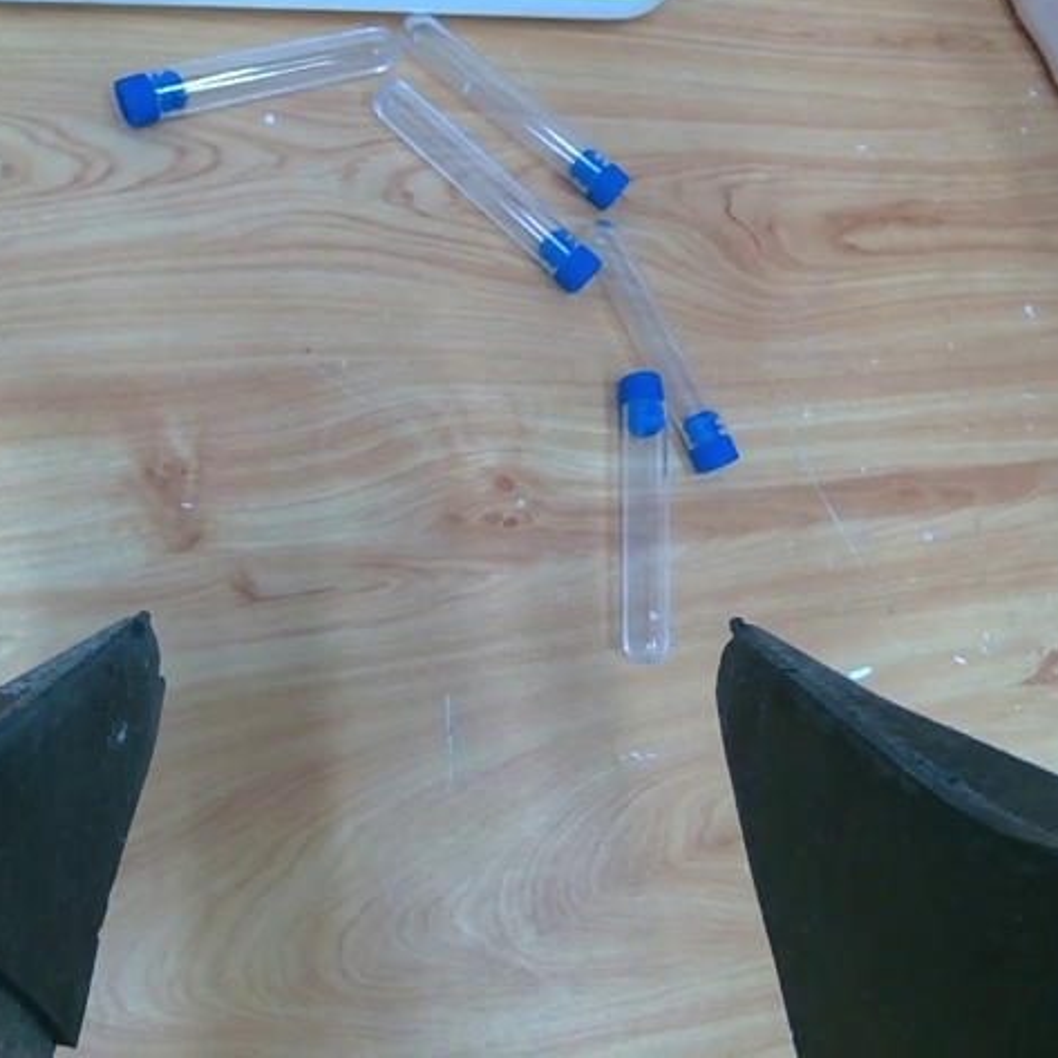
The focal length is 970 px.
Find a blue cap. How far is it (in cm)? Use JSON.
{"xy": [712, 444], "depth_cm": 28.7}
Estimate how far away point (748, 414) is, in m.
0.304
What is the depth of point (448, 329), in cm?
28.3
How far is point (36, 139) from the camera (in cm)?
26.1
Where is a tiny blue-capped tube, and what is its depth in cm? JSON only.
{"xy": [421, 124], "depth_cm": 28.9}
